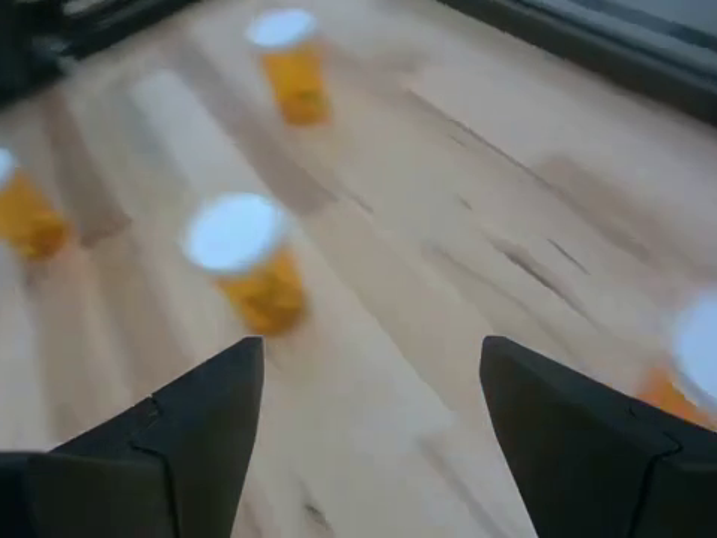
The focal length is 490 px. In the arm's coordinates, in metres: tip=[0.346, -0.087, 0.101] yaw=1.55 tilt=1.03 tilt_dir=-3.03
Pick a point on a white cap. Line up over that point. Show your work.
White cap: pixel (238, 229)
Spot straight below the gripper: (411, 490)
Gap right in the picture ≈ -0.063 m
Gap up in the picture ≈ 0.097 m
Picture right, in the arm's axes = (cos(yaw), sin(yaw)) = (cos(1.55), sin(1.55)) = (0.021, 1.000)
Picture up, in the arm's axes = (-sin(yaw), cos(yaw)) = (-1.000, 0.021)
Move = gap right × picture right + gap up × picture up = -0.063 × (0.021, 1.000) + 0.097 × (-1.000, 0.021) = (-0.098, -0.061) m
Target = tip + move = (0.346, -0.087) + (-0.098, -0.061) = (0.248, -0.148) m
Distance to move = √((-0.098)² + (-0.061)²) = 0.115 m
Already lined up (within 0.02 m)? 0.115 ≥ 0.02, so no
